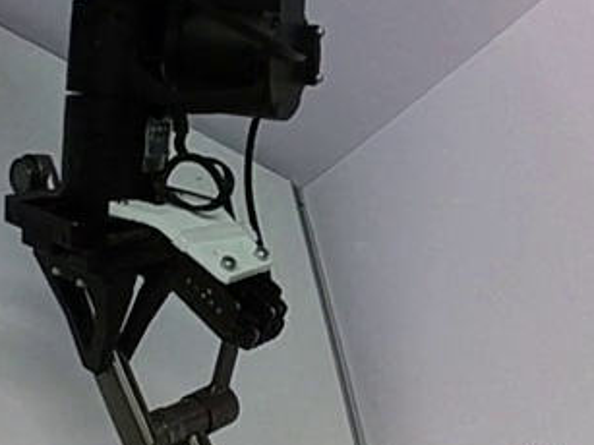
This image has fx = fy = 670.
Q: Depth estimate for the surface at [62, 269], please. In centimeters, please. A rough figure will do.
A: About 33 centimeters
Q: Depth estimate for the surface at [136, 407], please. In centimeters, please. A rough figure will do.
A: About 35 centimeters
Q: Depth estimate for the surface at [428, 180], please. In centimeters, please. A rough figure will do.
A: About 91 centimeters
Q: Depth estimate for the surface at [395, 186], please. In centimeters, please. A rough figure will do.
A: About 95 centimeters
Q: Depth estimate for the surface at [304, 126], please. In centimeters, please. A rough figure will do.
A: About 97 centimeters
